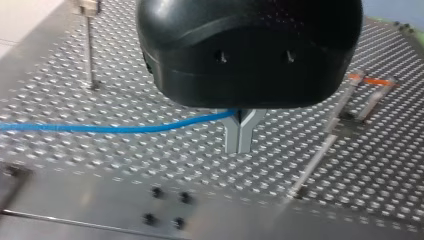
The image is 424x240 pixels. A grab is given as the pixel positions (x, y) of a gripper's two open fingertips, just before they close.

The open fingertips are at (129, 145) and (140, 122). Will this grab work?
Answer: Yes

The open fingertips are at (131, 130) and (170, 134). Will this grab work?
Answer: No

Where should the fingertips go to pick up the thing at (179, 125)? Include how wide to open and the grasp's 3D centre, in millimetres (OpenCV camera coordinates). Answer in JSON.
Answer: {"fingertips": [[126, 146], [139, 121]], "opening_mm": 44, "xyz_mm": [-99, 5, 367]}

